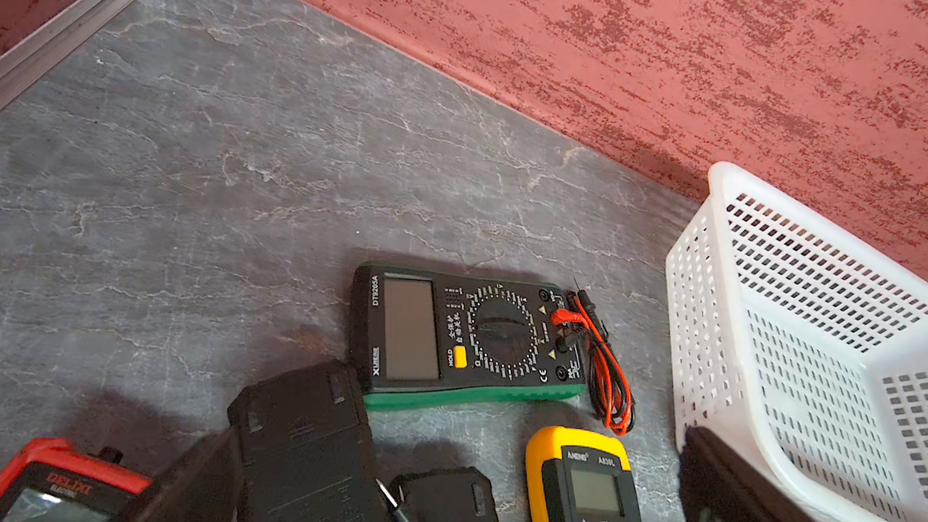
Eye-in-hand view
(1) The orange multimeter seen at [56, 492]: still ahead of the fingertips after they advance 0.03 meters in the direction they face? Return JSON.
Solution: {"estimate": true}
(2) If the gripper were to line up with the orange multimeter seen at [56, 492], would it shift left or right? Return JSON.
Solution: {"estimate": "left"}
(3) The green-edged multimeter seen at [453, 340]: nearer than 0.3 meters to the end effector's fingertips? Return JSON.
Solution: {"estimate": true}
